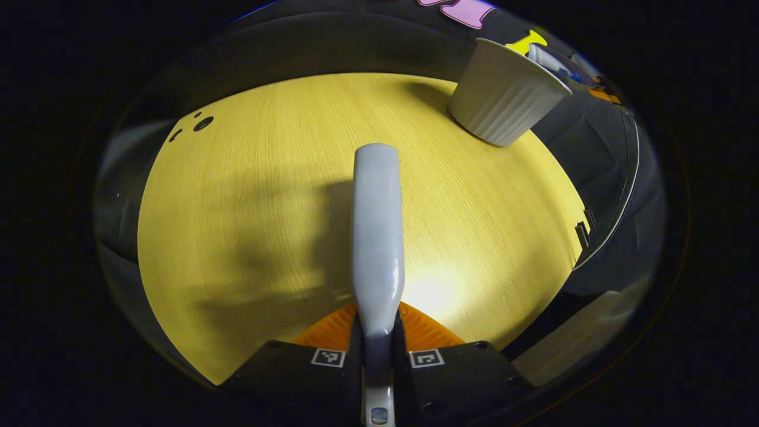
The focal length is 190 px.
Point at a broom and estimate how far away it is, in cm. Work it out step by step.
Location: (376, 230)
Edge pixels: (353, 285), (404, 285)
Span in the image = 404 - 353 = 51 px
Real span ~ 3.2 cm
Distance from the camera = focal length * real span / span in the image = 190 * 3.2 / 51 = 11.9 cm
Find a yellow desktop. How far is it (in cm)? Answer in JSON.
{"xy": [249, 225], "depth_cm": 19.9}
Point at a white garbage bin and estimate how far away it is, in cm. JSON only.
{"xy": [503, 94], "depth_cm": 22.0}
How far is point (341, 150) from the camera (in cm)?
26.3
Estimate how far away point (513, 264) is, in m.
0.249
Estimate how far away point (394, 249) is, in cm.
12.1
